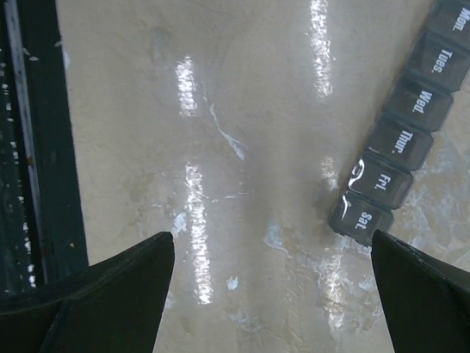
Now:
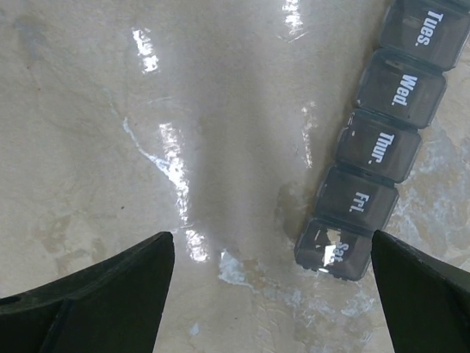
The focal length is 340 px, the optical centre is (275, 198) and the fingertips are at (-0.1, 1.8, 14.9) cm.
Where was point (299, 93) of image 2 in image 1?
[342, 101]
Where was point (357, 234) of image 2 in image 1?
[379, 208]
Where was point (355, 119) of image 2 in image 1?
[383, 119]
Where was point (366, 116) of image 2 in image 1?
[392, 117]
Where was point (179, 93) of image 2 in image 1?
[254, 92]
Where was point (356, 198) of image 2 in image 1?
[380, 179]
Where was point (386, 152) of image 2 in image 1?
[405, 146]
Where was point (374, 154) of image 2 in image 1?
[396, 146]
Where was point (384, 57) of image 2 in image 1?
[408, 77]
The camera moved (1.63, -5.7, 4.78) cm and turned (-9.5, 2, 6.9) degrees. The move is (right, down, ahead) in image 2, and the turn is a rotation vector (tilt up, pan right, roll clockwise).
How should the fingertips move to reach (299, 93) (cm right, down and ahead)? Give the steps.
In image 1: (342, 101)
Lens distortion: small
Without the rotation = (342, 101) rotated by (9.5, -2, -6.9) degrees = (317, 30)
Shift in y = 30 - 93 = -63 px
Pixels from centre = 30 - 198 = -168 px
Depth = (focal length * move down - pixels from centre * move ahead) / shift = (340 * (-5.7) - (-168) * 4.78) / (-63) = (-1938 - (-803.04)) / (-63) = -1134.96 / (-63) = 18.0 cm
Right of the camera = (x - centre x) * depth / focal length = (299 - 275) * 18.0 / 340 = 1.3 cm
Down from the camera = (y - centre y) * depth / focal length = (93 - 198) * 18.0 / 340 = -5.6 cm
Offset = (right, down, depth) - fingertips = (1.3, -5.6, 18.0) - (-0.1, 1.8, 14.9) = (1.4, -7.4, 3.1) cm
If I closed now, would that point be between the fingertips? no
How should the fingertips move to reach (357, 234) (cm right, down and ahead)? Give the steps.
In image 1: (379, 208)
Lens distortion: small
Without the rotation = (379, 208) rotated by (9.5, -2, -6.9) degrees = (364, 140)
Shift in y = 140 - 234 = -94 px
Pixels from centre = 140 - 198 = -58 px
Depth = (focal length * move down - pixels from centre * move ahead) / shift = (340 * (-5.7) - (-58) * 4.78) / (-94) = (-1938 - (-277.24)) / (-94) = -1660.76 / (-94) = 17.7 cm
Right of the camera = (x - centre x) * depth / focal length = (357 - 275) * 17.7 / 340 = 4.3 cm
Down from the camera = (y - centre y) * depth / focal length = (234 - 198) * 17.7 / 340 = 1.9 cm
Offset = (right, down, depth) - fingertips = (4.3, 1.9, 17.7) - (-0.1, 1.8, 14.9) = (4.4, 0.1, 2.8) cm
If I closed now, would that point be between the fingertips? no
